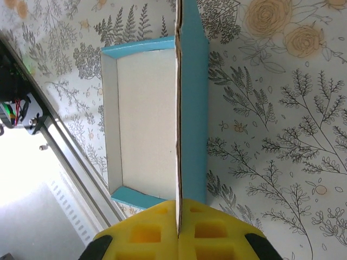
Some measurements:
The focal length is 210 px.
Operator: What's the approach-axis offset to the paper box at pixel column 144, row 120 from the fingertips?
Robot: 17.9 centimetres ahead.
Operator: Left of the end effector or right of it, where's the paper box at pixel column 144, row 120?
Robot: Confirmed: left.
